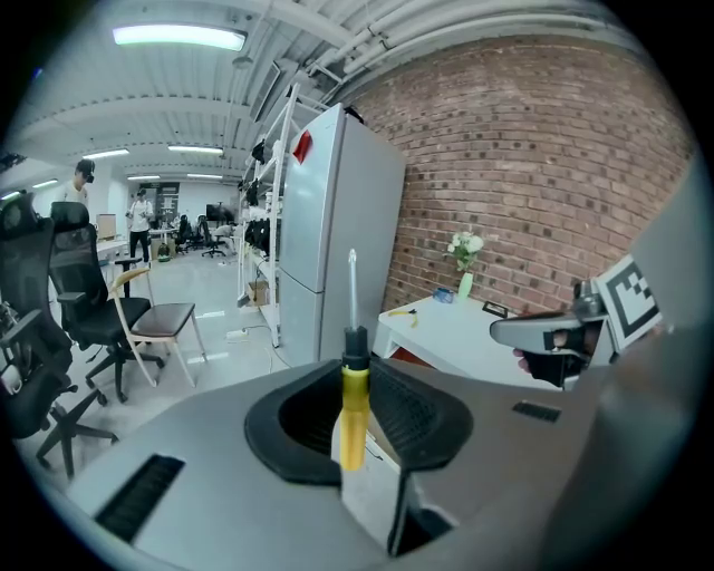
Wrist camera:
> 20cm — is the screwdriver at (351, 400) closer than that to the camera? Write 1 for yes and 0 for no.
1
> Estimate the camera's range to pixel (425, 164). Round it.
~87cm.
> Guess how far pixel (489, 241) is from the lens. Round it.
~69cm.
